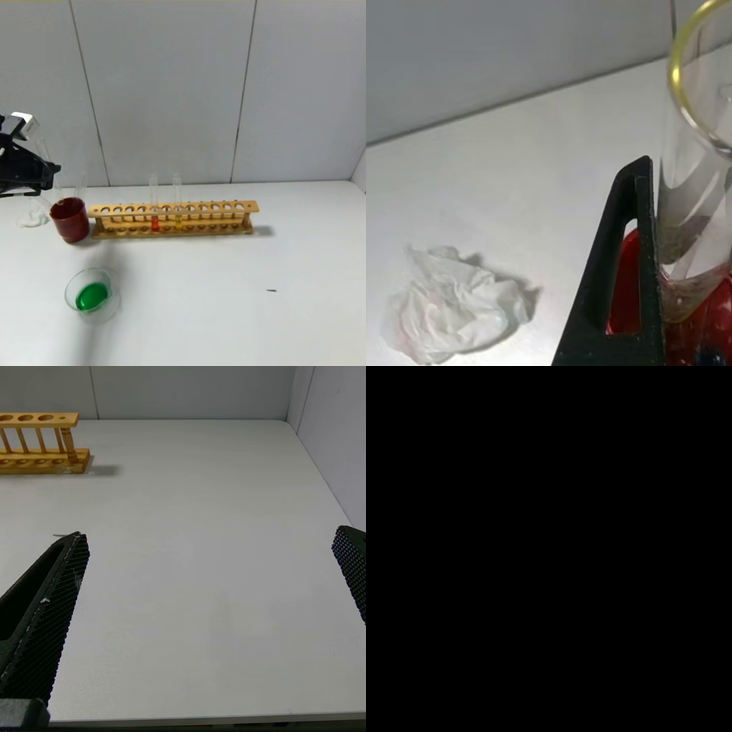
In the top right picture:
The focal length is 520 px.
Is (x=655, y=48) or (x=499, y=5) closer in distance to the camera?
(x=499, y=5)

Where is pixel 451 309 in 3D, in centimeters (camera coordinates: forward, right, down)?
(33.6, -5.8, 7.9)

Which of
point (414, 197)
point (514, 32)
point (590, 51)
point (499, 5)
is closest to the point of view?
point (499, 5)

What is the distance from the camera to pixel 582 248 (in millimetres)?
347

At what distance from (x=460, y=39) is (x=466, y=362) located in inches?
8.08

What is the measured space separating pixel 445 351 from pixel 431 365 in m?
0.018

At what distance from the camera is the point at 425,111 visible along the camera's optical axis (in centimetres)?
40.6

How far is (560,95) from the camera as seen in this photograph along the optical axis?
0.402m

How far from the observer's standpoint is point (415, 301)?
352mm

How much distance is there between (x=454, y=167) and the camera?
15.82 inches

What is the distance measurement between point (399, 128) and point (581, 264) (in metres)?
0.180

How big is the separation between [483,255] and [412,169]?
0.094 meters

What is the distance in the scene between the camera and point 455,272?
32.8 centimetres

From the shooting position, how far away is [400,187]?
1.337 feet

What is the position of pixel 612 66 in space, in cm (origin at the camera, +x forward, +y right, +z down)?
(39.3, 4.9, -8.8)

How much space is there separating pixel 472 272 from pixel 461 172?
3.84 inches

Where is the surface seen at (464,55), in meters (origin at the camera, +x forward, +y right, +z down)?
(0.359, -0.053, -0.084)

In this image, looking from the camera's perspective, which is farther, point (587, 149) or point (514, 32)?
point (587, 149)

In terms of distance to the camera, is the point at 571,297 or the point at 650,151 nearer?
the point at 571,297

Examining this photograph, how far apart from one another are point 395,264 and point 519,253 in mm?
89

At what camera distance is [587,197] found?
0.361 metres

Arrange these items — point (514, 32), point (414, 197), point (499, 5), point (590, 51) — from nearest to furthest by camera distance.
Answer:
point (499, 5) → point (514, 32) → point (590, 51) → point (414, 197)

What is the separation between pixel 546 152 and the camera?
385mm
